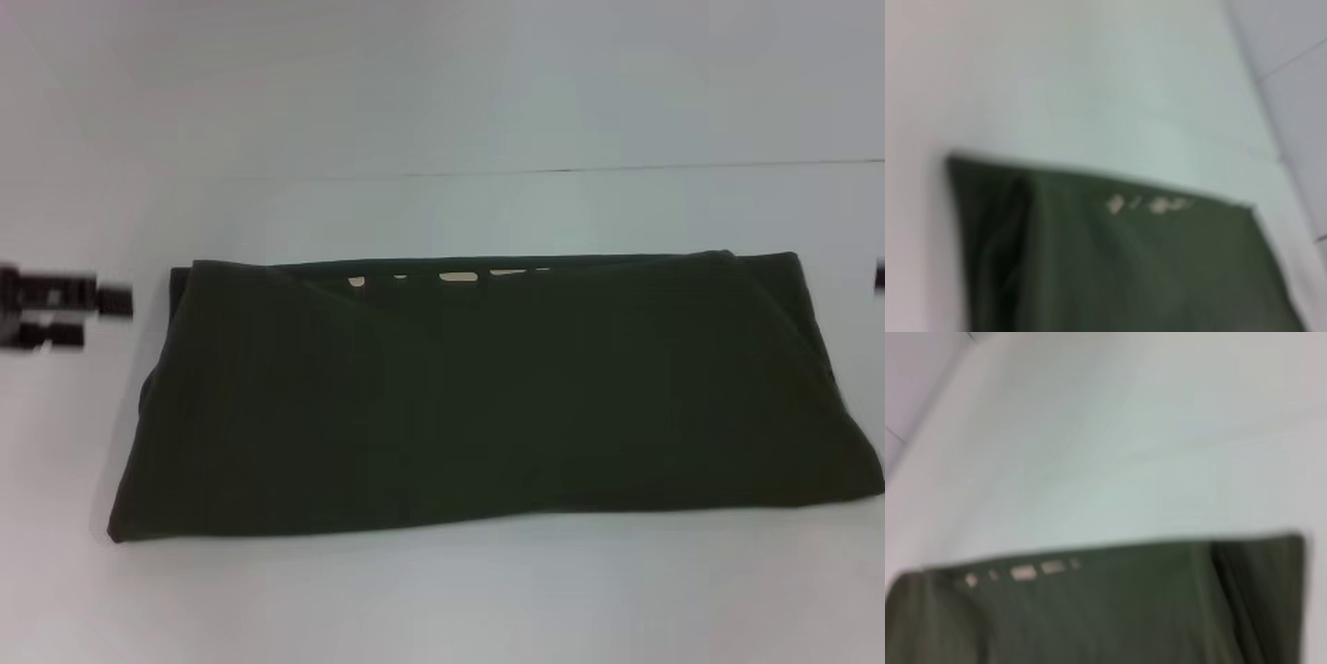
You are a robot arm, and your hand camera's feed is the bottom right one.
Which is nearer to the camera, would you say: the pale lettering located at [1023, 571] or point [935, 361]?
Comparing how far the pale lettering located at [1023, 571] and point [935, 361] are from the camera, the nearer is the pale lettering located at [1023, 571].

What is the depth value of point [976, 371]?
The camera is separated from point [976, 371] by 1172mm.

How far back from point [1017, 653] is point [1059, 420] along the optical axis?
The camera's distance to point [1059, 420] is greater than its distance to point [1017, 653] by 267mm.

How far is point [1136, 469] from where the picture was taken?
The distance between the camera and point [1136, 469] comes out to 512mm.

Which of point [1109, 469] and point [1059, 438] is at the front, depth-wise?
Point [1109, 469] and point [1059, 438] differ in depth, and the closer of them is point [1109, 469].

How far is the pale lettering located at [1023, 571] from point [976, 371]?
The distance from the pale lettering located at [1023, 571] to point [976, 371] is 832mm.

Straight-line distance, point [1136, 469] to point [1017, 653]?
distance from point [1136, 469] to point [1017, 653] is roughly 247mm

